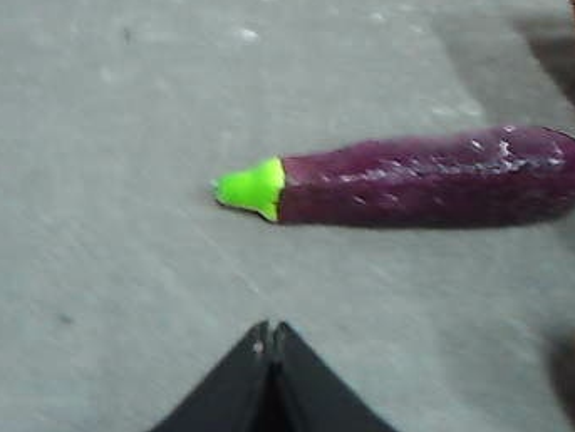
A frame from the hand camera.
Estimate how far from the lens point (569, 159) is. Give it in millimeters. Roughly is fine. Digits only.

341

Where in the image do you see the eggplant, and how far from the camera (in millimeters)?

(436, 178), 325 mm

Who's closer to the camera, point (418, 426) or point (507, 198)?

point (418, 426)

